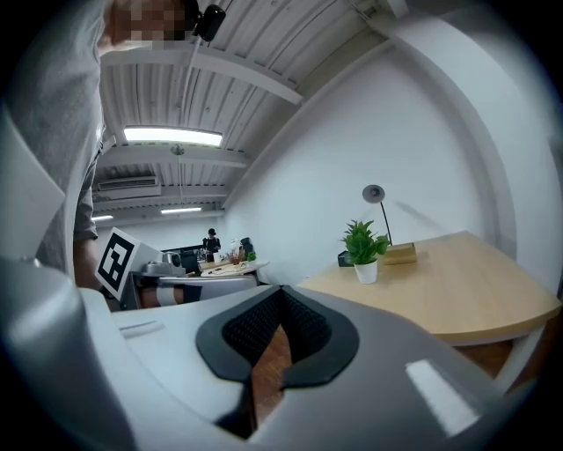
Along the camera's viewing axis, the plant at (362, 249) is 0.50 m out.
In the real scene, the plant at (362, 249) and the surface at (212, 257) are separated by 3.41 m, point to point.
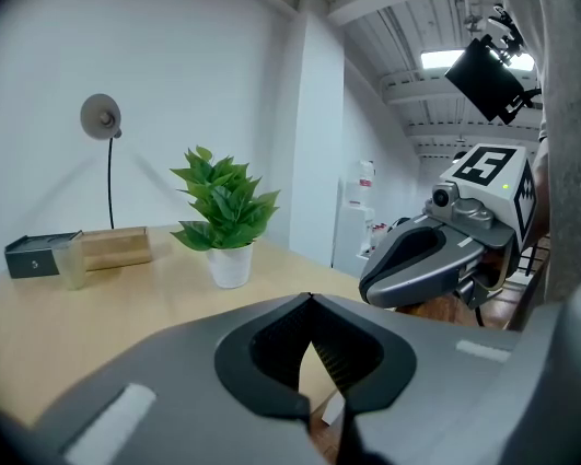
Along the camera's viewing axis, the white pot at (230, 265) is 0.32 m out.
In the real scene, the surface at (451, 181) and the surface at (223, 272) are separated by 0.39 m, point to point.
